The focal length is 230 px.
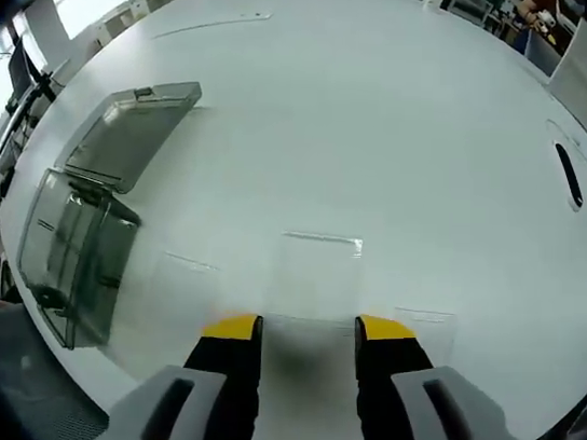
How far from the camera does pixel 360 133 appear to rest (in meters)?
0.17

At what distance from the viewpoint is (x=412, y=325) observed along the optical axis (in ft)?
0.38

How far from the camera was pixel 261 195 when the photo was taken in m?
0.15

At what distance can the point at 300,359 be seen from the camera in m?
0.11

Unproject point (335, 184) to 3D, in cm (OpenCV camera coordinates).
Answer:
(2.8, -2.4, 15.2)

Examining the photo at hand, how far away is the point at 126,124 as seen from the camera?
17.0 cm

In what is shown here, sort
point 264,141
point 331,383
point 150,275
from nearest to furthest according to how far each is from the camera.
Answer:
point 331,383, point 150,275, point 264,141

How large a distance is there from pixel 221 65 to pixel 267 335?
0.937ft

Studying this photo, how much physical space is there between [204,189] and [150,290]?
3.31 inches

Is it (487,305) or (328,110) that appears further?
(328,110)

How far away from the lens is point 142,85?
228mm

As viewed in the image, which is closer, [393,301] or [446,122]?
[393,301]

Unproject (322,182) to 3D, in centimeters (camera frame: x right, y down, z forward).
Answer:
(2.0, -2.5, 15.3)

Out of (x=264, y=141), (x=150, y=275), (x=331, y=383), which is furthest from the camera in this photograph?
(x=264, y=141)

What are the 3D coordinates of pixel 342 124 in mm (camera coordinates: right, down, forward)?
(40, -79, 172)

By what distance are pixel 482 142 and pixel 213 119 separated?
27.1cm

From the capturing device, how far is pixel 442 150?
0.16 metres

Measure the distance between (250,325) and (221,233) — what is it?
0.07 m

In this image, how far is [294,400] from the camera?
0.340 ft

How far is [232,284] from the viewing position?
13.2 centimetres

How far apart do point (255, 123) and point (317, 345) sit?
0.17 meters

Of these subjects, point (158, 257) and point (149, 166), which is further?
point (149, 166)

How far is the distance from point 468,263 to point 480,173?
90 mm
